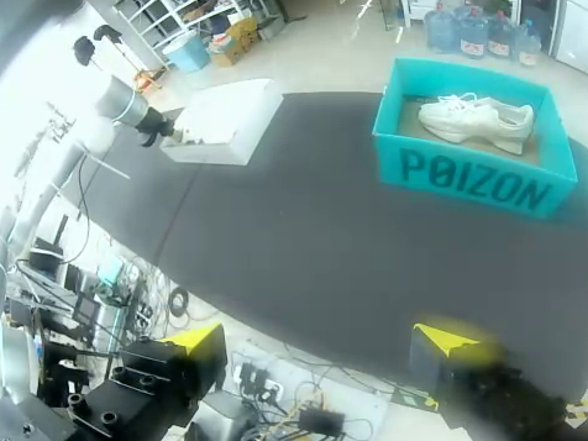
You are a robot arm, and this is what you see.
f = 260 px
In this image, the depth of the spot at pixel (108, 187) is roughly four feet.
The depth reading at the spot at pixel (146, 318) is five feet.
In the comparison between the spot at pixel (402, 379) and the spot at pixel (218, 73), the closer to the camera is the spot at pixel (402, 379).
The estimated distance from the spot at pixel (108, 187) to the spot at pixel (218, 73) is eight feet.
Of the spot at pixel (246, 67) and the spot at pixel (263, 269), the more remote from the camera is the spot at pixel (246, 67).
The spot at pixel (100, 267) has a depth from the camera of six feet.
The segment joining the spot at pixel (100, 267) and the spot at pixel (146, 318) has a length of three feet.
